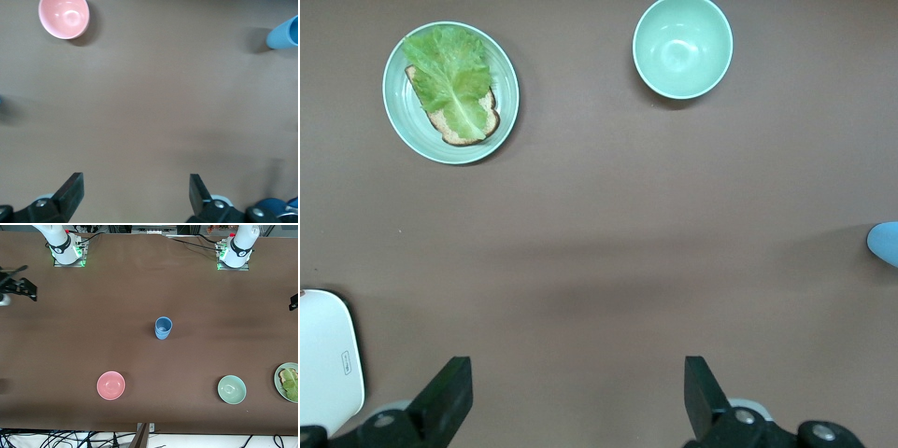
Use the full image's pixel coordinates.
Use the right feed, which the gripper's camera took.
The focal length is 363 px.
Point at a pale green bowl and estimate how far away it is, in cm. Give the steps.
Position in the image: (683, 48)
Edges: (632, 49), (733, 49)
Size in the image = 733 - 632 = 101 px
Real size: about 13.5 cm
Depth = focal length * real size / size in the image = 363 * 13.5 / 101 = 48.5 cm
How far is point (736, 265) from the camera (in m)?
0.588
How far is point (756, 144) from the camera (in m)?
0.556
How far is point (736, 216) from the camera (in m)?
0.575
